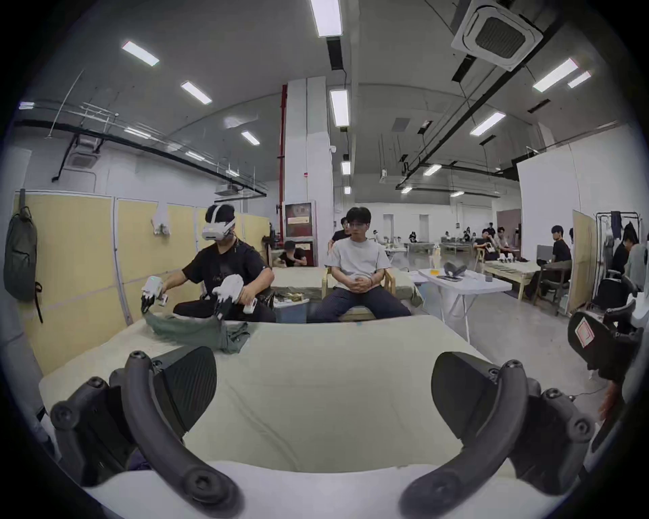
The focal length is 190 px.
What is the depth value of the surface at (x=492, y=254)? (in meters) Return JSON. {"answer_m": 3.183}
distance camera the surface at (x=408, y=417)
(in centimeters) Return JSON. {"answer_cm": 38.7}
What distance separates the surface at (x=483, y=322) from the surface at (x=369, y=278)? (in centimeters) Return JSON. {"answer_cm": 172.3}
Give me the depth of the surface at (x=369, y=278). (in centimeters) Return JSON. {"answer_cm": 135.2}
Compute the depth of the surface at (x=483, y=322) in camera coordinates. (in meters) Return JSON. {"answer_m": 1.694}
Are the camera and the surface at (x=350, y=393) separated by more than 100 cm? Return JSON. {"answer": false}
